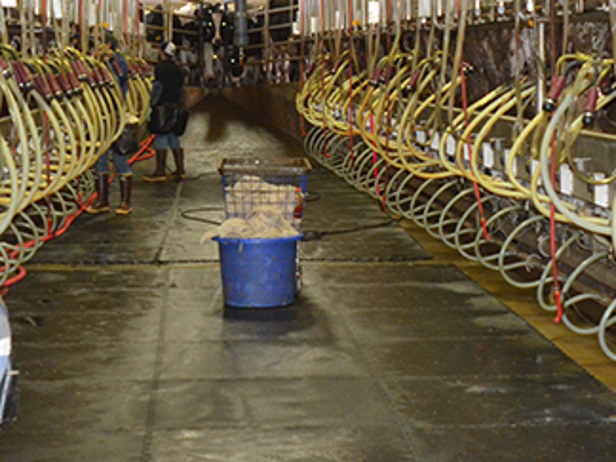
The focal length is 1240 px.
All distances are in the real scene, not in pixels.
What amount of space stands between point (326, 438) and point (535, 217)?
3.07 m

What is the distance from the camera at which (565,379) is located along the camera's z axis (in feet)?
18.6

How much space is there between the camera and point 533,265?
8109mm

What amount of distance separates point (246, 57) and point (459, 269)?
51.4 feet

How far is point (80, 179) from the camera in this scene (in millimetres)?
11334

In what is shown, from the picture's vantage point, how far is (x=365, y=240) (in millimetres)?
9914

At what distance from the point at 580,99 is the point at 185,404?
2779 mm

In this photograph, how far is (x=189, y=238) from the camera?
1006cm

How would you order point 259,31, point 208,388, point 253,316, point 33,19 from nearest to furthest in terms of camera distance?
point 208,388 → point 253,316 → point 33,19 → point 259,31

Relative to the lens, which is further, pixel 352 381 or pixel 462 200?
pixel 462 200

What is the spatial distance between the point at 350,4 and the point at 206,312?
678 centimetres

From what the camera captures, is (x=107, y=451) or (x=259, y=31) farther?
(x=259, y=31)

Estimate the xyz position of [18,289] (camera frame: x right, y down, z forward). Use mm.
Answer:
(-1824, 370, 7768)

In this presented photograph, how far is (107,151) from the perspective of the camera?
1088 cm

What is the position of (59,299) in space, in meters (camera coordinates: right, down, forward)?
(-1.50, 0.41, 7.48)

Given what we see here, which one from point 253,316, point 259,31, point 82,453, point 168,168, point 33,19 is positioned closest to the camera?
point 82,453

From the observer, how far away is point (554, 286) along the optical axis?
6.99 meters

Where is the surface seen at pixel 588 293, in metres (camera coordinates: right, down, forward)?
(1.55, 0.34, 6.97)

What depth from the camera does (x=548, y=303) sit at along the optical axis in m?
7.50

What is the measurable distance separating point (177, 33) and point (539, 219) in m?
17.5

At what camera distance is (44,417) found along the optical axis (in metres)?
5.07

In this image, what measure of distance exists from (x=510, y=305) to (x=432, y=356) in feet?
4.62
